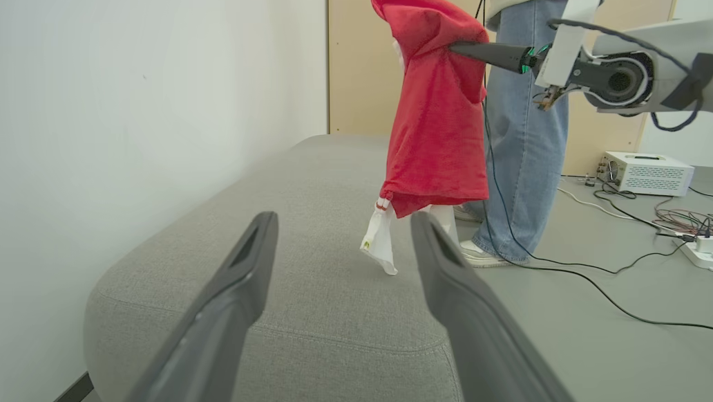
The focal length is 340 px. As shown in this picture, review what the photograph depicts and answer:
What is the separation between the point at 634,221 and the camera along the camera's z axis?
60.39 inches

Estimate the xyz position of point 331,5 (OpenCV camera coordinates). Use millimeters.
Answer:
(-133, -1059, 1798)

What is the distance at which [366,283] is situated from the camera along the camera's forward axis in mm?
470

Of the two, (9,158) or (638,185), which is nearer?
(9,158)

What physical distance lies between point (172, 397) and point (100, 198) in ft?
2.679

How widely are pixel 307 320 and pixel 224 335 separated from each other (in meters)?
0.377

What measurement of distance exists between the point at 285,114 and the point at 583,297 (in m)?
1.284

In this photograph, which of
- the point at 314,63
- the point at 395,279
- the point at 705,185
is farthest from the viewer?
the point at 705,185

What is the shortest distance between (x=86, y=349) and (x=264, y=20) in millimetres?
1111

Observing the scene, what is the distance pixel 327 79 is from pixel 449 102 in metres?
1.629

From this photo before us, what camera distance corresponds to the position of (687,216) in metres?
1.551

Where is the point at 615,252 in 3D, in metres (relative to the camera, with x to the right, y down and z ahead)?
(0.996, 0.200, 1.279)

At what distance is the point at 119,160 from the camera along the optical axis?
0.723 m

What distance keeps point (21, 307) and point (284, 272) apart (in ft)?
1.681

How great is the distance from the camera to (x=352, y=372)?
40.0cm

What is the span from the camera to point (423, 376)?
0.395 m

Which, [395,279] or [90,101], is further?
[90,101]

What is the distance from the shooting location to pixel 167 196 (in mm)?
868

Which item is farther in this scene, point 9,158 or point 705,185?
point 705,185

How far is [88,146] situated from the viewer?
653 millimetres

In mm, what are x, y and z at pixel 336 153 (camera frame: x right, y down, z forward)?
(-63, -152, 1069)

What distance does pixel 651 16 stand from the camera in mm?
1613

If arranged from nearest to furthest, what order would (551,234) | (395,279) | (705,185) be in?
1. (395,279)
2. (551,234)
3. (705,185)
